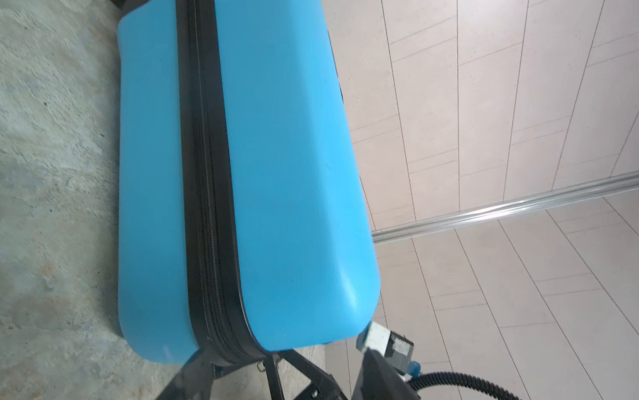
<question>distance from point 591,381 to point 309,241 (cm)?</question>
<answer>83.7 centimeters</answer>
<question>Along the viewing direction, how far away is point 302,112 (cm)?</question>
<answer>18.4 centimeters</answer>
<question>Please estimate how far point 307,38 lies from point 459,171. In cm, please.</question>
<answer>78.1 centimeters</answer>
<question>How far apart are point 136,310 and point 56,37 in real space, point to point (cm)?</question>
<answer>23.7 centimeters</answer>
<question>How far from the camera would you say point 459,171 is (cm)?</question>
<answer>86.3 centimeters</answer>
